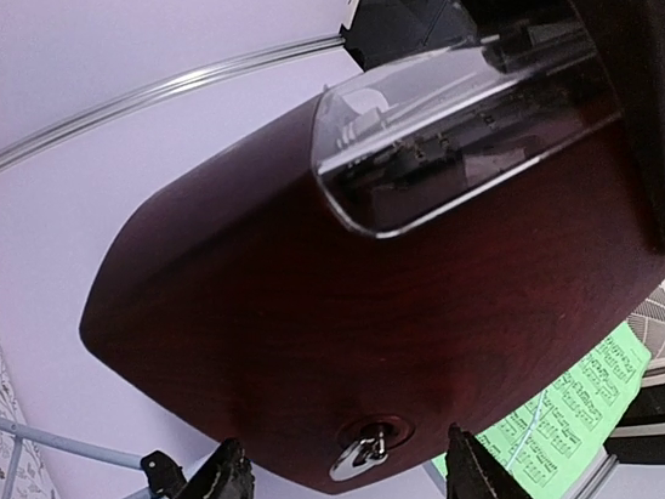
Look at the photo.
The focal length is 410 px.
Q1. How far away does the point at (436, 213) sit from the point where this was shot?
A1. 6.6 centimeters

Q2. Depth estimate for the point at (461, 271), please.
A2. 7.2 centimeters

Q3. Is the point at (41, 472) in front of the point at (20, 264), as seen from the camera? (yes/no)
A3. yes

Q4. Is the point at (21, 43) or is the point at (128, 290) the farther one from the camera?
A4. the point at (21, 43)

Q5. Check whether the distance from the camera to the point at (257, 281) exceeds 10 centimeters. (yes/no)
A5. no

